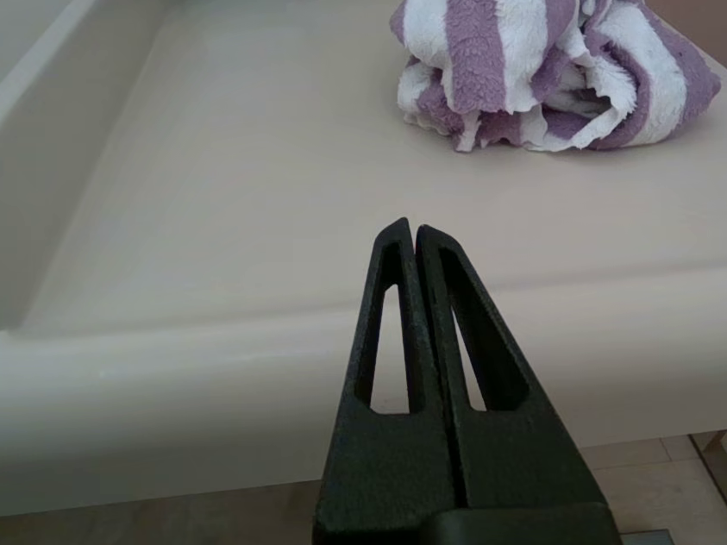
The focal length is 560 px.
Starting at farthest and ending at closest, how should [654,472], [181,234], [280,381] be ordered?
[654,472] → [181,234] → [280,381]

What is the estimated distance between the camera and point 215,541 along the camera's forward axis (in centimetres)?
86.0

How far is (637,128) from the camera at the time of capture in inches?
9.70

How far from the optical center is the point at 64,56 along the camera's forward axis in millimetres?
263

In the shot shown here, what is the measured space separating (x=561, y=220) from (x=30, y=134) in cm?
22.4

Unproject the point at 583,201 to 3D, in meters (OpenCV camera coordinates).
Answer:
(0.096, -0.031, 0.237)

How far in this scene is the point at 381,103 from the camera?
11.82 inches

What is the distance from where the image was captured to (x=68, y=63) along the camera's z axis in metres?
0.266

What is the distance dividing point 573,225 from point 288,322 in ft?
0.406

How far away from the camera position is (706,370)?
19.5 centimetres

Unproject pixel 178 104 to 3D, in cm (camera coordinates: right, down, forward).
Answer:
(-10.5, -9.5, 31.5)

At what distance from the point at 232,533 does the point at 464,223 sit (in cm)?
79.8

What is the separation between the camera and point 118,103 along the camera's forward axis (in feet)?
1.028

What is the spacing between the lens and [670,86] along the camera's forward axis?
242 millimetres

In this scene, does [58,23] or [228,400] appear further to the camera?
[58,23]

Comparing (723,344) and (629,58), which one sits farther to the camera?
(629,58)

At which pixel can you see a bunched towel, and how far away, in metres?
[540, 54], 0.235 metres

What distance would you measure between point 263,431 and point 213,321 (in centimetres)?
4.3
